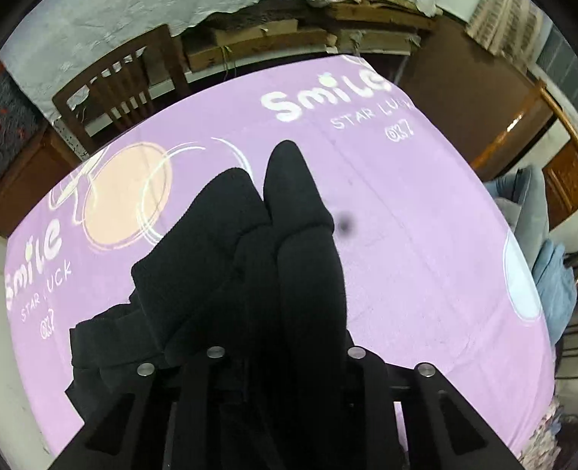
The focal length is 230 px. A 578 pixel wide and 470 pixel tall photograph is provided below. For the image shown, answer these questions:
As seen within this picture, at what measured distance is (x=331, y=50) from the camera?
817mm

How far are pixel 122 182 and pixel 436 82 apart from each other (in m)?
1.522

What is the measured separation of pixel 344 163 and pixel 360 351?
235 millimetres

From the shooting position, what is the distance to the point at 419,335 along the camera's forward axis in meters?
0.194

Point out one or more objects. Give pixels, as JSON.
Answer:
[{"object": "black garment", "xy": [285, 234]}]

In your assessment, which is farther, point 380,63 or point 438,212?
point 380,63

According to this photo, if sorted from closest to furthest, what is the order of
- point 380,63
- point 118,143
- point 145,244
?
point 145,244 → point 118,143 → point 380,63

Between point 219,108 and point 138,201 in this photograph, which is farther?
point 219,108

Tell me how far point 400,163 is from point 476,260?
16.3 cm

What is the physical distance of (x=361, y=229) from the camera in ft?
0.776

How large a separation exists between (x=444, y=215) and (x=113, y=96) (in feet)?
2.773

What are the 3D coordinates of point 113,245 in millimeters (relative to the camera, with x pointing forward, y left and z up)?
(217, 205, -9)

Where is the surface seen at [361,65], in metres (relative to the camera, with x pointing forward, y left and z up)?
(0.350, -0.139, 0.332)

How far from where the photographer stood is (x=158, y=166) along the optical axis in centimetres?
25.8

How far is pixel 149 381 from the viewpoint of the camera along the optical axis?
56 mm

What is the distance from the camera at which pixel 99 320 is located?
0.570 feet

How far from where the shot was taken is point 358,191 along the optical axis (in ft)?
0.836

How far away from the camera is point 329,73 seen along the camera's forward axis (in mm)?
337
